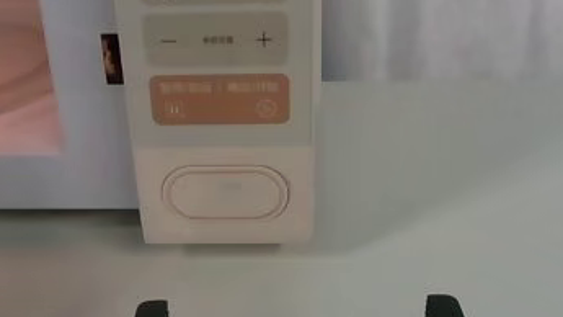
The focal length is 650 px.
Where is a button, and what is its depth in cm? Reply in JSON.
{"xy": [199, 193], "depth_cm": 29.5}
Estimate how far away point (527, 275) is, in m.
0.304
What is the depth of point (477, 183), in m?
0.378
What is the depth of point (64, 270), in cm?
31.1
